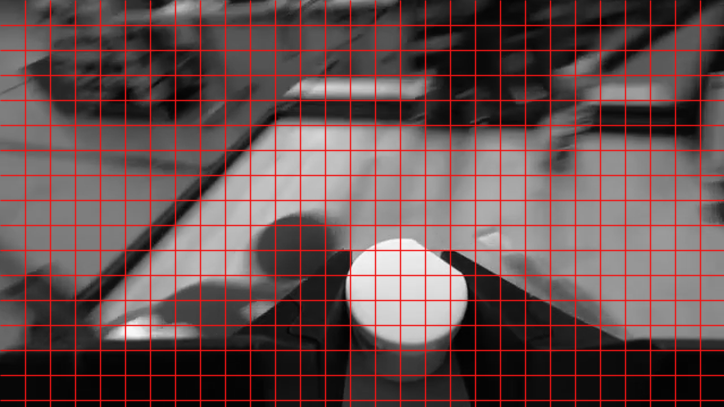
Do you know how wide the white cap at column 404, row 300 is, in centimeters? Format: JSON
{"answer_cm": 2.5}
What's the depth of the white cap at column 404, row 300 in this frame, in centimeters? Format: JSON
{"answer_cm": 7.9}
